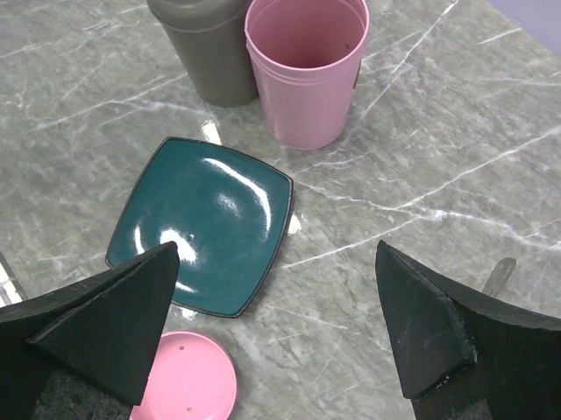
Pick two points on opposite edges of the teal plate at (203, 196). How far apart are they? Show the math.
True span ≈ 18.6 cm
Edges: (132, 192), (275, 257)
Span in the image = √((275 − 132)² + (257 − 192)²) = 157 px
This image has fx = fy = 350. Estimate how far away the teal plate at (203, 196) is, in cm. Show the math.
Depth = focal length × true span / span in the image = 350 × 18.6 / 157 = 41.5 cm
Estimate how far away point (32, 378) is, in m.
0.067
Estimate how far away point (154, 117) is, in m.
0.453
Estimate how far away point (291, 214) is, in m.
0.410
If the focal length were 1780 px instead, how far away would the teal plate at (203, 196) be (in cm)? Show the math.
Depth = focal length × true span / span in the image = 1780 × 18.6 / 157 = 210.9 cm
